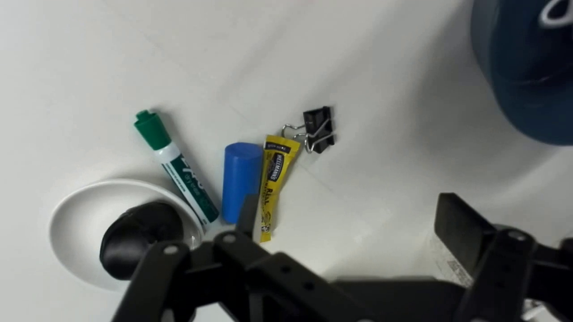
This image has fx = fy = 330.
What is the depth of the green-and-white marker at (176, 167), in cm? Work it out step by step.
Real size ≈ 10.2 cm
Edge pixels: (140, 111), (212, 222)
Size in the image = √((212 − 140)² + (222 − 111)²) = 132 px
Distance from the camera = focal length × real size ÷ size in the image = 330 × 10.2 ÷ 132 = 25.5 cm
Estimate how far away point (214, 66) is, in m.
0.232
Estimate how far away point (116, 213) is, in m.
0.266
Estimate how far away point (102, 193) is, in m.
0.250
